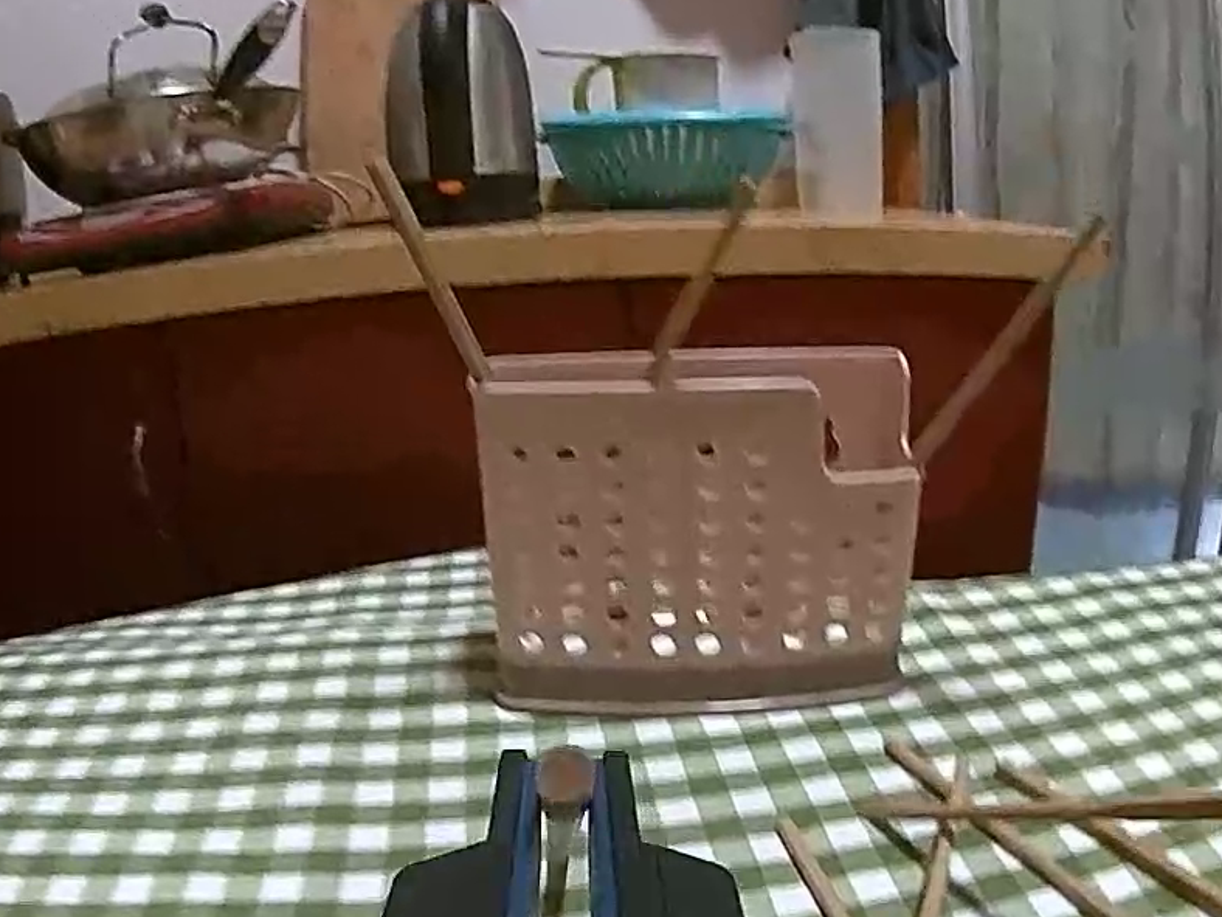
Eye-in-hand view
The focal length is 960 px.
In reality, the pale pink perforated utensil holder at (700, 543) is 17.9 cm wide.
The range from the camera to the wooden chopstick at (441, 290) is 34.5 cm.
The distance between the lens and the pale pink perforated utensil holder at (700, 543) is 38.2 cm.
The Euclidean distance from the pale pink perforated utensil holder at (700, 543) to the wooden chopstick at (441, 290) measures 14.2 cm.
